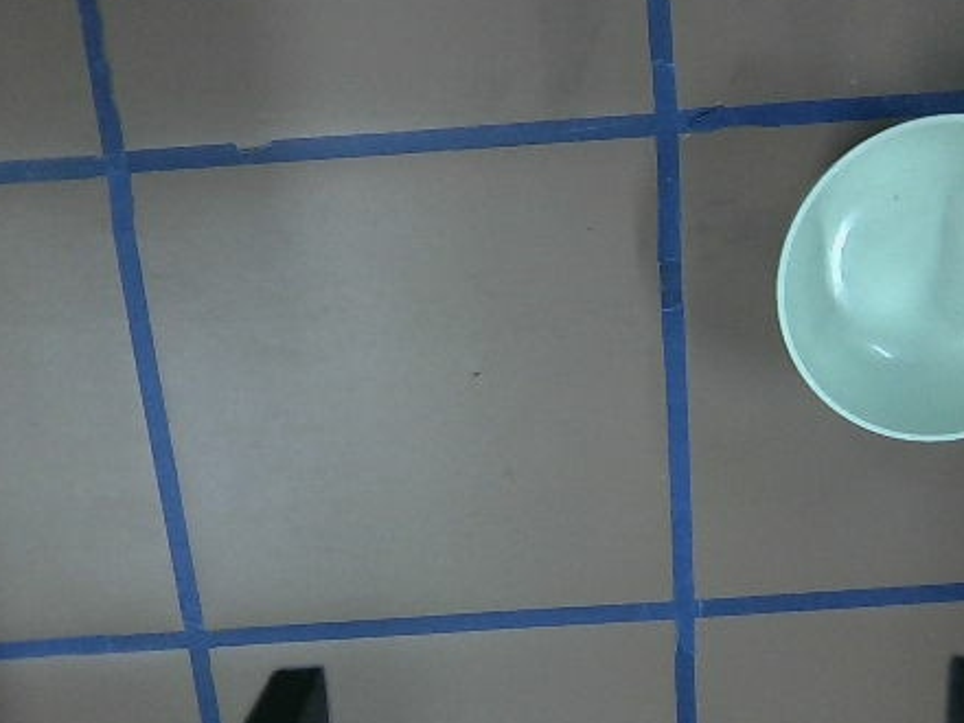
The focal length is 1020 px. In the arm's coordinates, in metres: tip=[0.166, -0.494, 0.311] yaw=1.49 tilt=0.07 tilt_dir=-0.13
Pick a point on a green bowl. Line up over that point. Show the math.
Green bowl: pixel (943, 274)
Going straight down, the gripper lands at: (586, 318)
Error right in the image ≈ 0.162 m
Error up in the image ≈ 0.018 m
Image right, in the arm's axes = (cos(yaw), sin(yaw)) = (cos(1.49), sin(1.49)) = (0.081, 0.997)
Image up, in the arm's axes = (-sin(yaw), cos(yaw)) = (-0.997, 0.081)
Move = error right × image right + error up × image up = 0.162 × (0.081, 0.997) + 0.018 × (-0.997, 0.081) = (-0.005, 0.163) m
New position = tip + move = (0.166, -0.494) + (-0.005, 0.163) = (0.161, -0.331) m
Length of the move = √((-0.005)² + 0.163²) = 0.163 m
Lined up before moving (within 0.02 m)? 0.163 ≥ 0.02, so no
